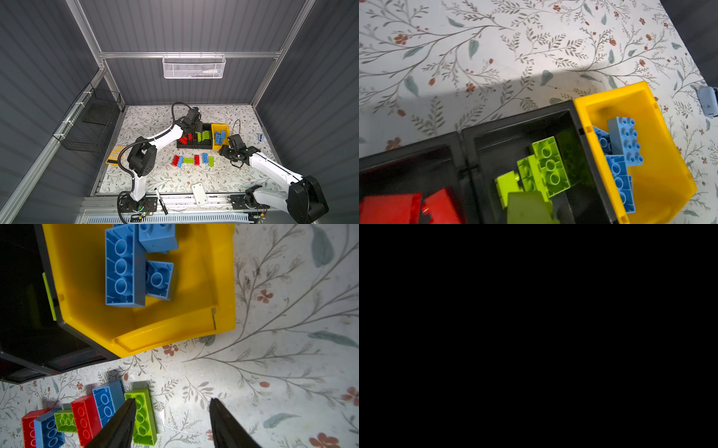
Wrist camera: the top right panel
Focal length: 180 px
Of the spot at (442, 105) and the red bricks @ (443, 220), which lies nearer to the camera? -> The red bricks @ (443, 220)
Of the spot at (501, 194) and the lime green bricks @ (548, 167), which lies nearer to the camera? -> The spot at (501, 194)
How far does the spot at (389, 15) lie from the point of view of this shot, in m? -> 0.239 m
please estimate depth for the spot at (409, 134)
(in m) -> 0.209 m
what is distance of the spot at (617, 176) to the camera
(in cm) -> 23.4 cm
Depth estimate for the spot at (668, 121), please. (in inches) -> 13.9 in
